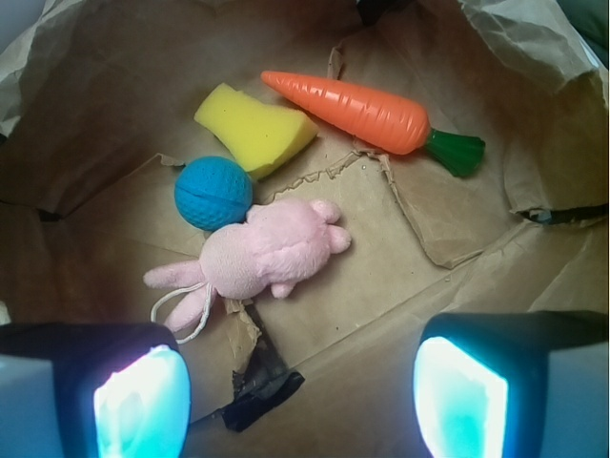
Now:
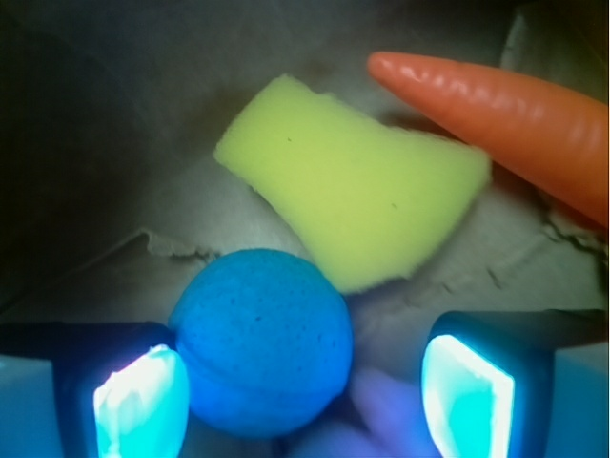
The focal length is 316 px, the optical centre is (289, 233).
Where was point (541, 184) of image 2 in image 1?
[338, 126]
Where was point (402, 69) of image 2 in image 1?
[274, 78]
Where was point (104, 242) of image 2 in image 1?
[141, 164]
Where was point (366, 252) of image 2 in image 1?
[256, 154]
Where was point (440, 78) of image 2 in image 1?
[288, 82]
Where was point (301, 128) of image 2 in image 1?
[229, 105]
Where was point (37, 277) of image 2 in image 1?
[105, 183]
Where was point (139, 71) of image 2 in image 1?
[159, 80]
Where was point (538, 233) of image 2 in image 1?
[350, 152]
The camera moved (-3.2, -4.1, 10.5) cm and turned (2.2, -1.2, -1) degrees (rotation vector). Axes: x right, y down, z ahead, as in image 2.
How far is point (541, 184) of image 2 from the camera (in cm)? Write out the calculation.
Same point in image 1: (338, 126)
Lens distortion: too large to triangulate
Estimated depth: about 7.5 cm
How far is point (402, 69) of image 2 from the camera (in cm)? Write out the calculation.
Same point in image 1: (274, 78)
Lens distortion: small
Without the rotation = (274, 78) rotated by (-2.2, 1.2, 1) degrees = (283, 93)
Shift in x = 283 - 402 = -119 px
Pixels from centre = 283 - 289 = -6 px
Depth = (focal length * move right - pixels from centre * move ahead) / shift = (316 * (-3.2) - (-6) * 10.5) / (-119) = (-1011.2 - (-63)) / (-119) = -948.2 / (-119) = 8.0 cm
